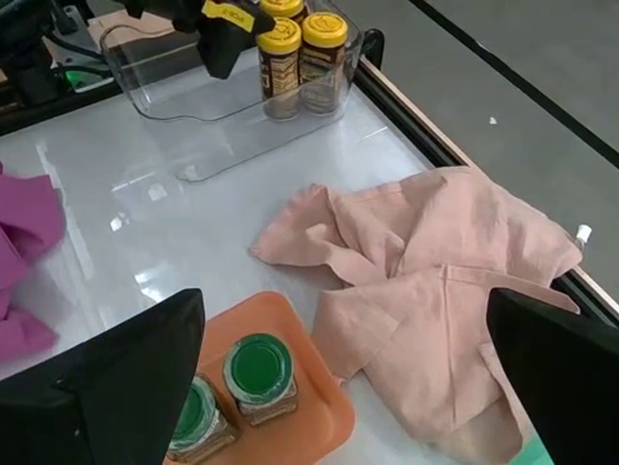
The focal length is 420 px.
Query: If the gripper travels 50 centimetres the way it's pointing, do its fingertips pass the point level with the yellow-lidded jar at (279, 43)? Answer in JSON.
Result: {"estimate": true}
Query: Quick one: down or up in the image to get the gripper clear of the yellow-lidded jar? Answer in JSON.
Result: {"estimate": "down"}
Query: To avoid a collision with the yellow-lidded jar, should the gripper sidestep left or right? Answer in JSON.
Result: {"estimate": "right"}
Query: Based on this camera view, which vertical direction (down or up) increases the gripper's clearance from the orange tray at (293, 439)? Answer in JSON.
Result: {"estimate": "up"}
Query: To reach the orange tray at (293, 439), which vertical direction in the picture must the yellow lid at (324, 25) travel? Answer in JSON.
Result: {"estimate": "down"}
